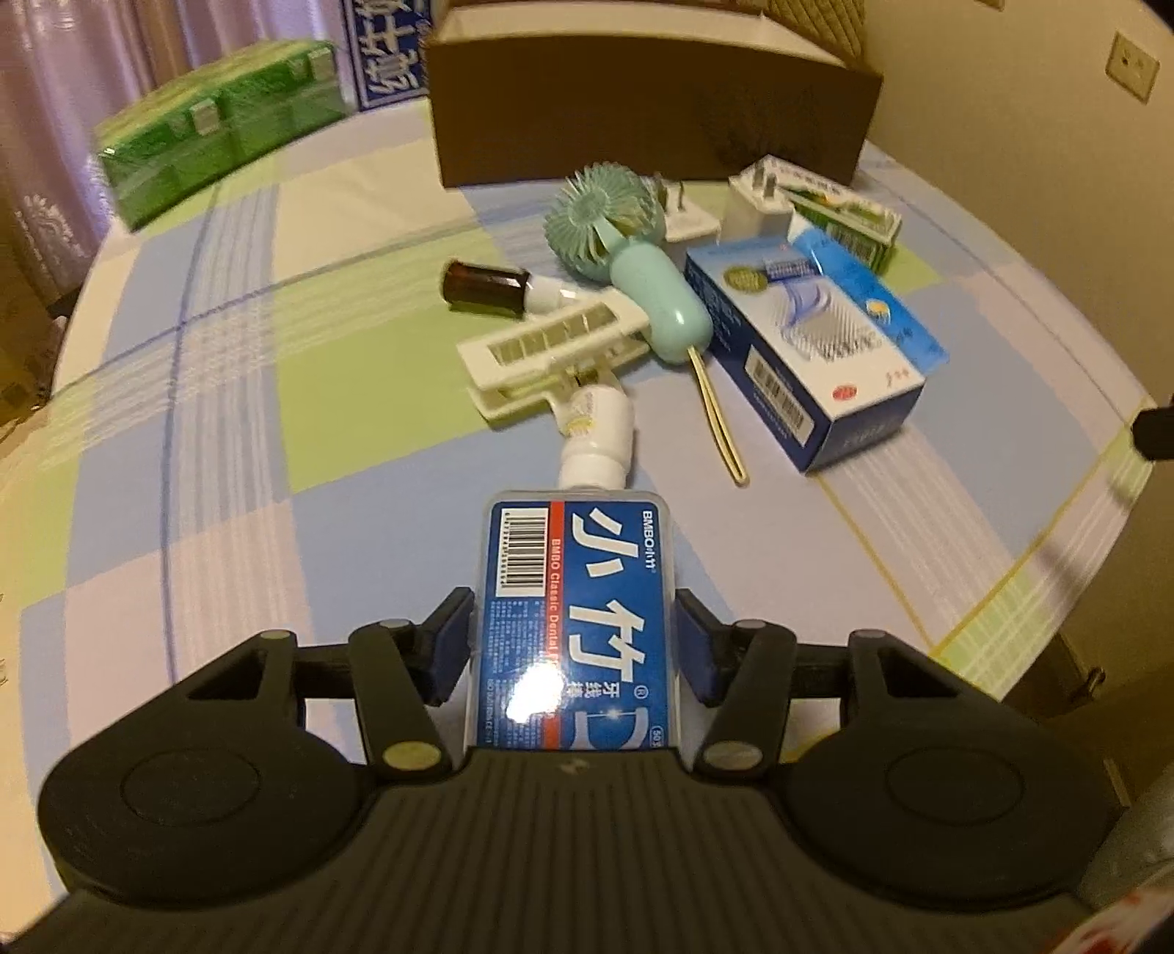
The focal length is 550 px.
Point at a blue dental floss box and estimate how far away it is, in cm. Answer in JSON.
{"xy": [576, 602], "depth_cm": 13.7}
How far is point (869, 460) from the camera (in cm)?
23.2
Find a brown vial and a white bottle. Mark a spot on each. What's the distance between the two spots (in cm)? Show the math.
Brown vial: pixel (486, 287), depth ≈ 27.0 cm
White bottle: pixel (597, 432), depth ≈ 20.8 cm
Gap across the image ≈ 9.6 cm
Depth gap = 27.0 − 20.8 = 6.2 cm
Straight-line distance = √(gap across the image² + depth gap²) = √(9.6² + 6.2²) = 11.4 cm
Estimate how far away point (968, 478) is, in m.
0.227
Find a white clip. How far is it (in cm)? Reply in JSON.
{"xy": [550, 351], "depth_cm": 22.9}
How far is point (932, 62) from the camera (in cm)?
63.3
